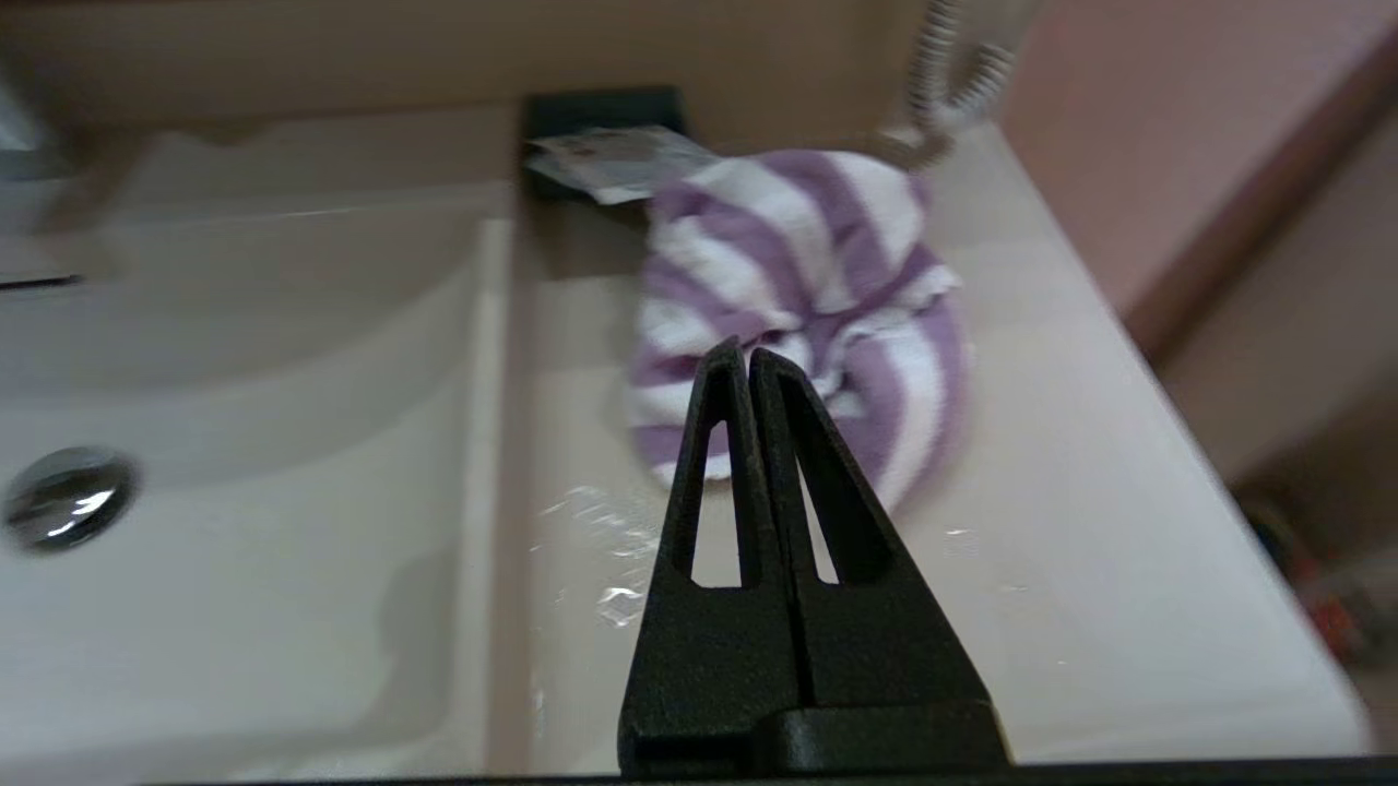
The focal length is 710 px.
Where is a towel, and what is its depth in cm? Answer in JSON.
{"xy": [793, 265], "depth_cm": 35.2}
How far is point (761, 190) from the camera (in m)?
0.346
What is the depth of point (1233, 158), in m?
0.591
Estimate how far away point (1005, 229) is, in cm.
45.9
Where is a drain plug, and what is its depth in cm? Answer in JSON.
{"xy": [70, 495], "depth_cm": 42.5}
